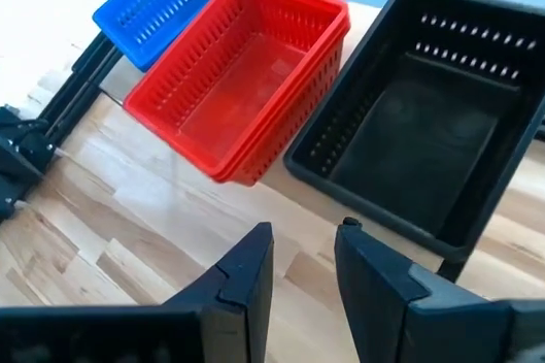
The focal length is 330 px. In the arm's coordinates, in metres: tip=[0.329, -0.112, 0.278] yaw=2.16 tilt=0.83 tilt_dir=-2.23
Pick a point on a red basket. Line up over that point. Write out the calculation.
Red basket: pixel (242, 85)
Going straight down, the gripper lands at: (371, 299)
Gap right in the image: about -0.092 m
Gap up in the image: about 0.193 m
Image right, in the arm's axes = (cos(yaw), sin(yaw)) = (cos(2.16), sin(2.16)) = (-0.556, 0.831)
Image up, in the arm's axes = (-sin(yaw), cos(yaw)) = (-0.831, -0.556)
Move = gap right * image right + gap up * image up = -0.092 * (-0.556, 0.831) + 0.193 * (-0.831, -0.556) = (-0.109, -0.184) m
New position = tip + move = (0.329, -0.112) + (-0.109, -0.184) = (0.220, -0.296) m
Length of the move = sqrt((-0.109)^2 + (-0.184)^2) = 0.214 m
Lined up before the move (within 0.02 m)? 0.214 >= 0.02, so no
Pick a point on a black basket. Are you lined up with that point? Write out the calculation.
Black basket: pixel (442, 114)
Going straight down, the gripper lands at: (371, 299)
Gap right in the image: about 0.076 m
Gap up in the image: about 0.115 m
Image right, in the arm's axes = (cos(yaw), sin(yaw)) = (cos(2.16), sin(2.16)) = (-0.556, 0.831)
Image up, in the arm's axes = (-sin(yaw), cos(yaw)) = (-0.831, -0.556)
Move = gap right * image right + gap up * image up = 0.076 * (-0.556, 0.831) + 0.115 * (-0.831, -0.556) = (-0.138, -0.001) m
New position = tip + move = (0.329, -0.112) + (-0.138, -0.001) = (0.191, -0.113) m
Length of the move = sqrt((-0.138)^2 + (-0.001)^2) = 0.138 m
Lined up (within 0.02 m)? 0.138 >= 0.02, so no
